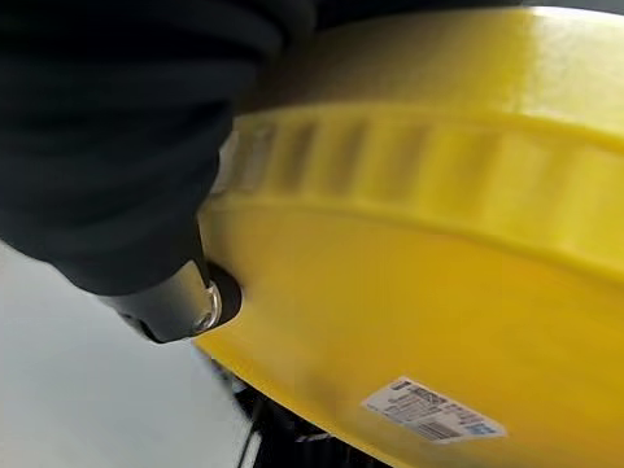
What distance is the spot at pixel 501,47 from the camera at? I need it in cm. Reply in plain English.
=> That's 6.3 centimetres.
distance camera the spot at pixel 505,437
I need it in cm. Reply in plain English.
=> Close to 17.3 centimetres.
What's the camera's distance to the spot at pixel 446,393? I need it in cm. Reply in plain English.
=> That's 16.8 centimetres.
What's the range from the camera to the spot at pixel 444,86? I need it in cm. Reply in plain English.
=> Somewhere near 6.1 centimetres.
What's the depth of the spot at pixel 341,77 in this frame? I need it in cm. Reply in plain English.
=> 6.8 centimetres, roughly.
